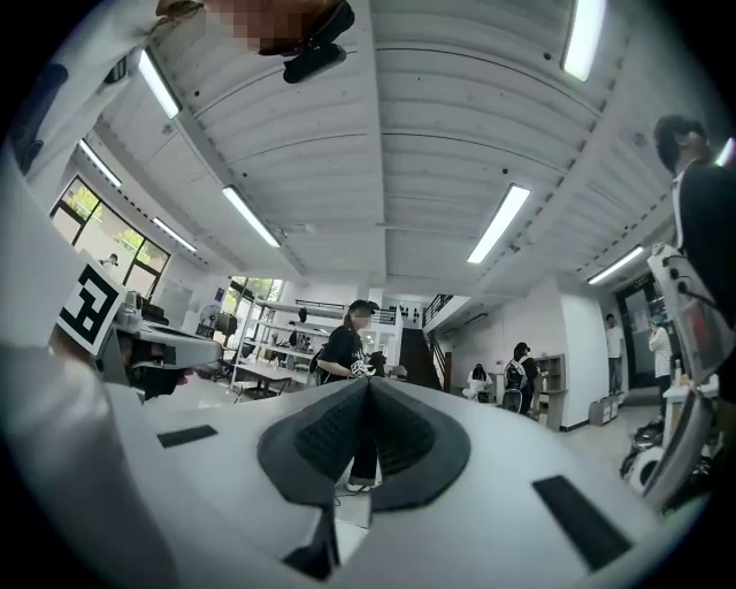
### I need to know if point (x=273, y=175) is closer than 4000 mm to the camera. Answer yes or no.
Yes.

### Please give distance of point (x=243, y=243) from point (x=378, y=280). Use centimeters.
About 290.6 cm.

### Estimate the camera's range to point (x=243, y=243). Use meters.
About 2.978 m.

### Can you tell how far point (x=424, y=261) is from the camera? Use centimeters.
About 297.5 cm.

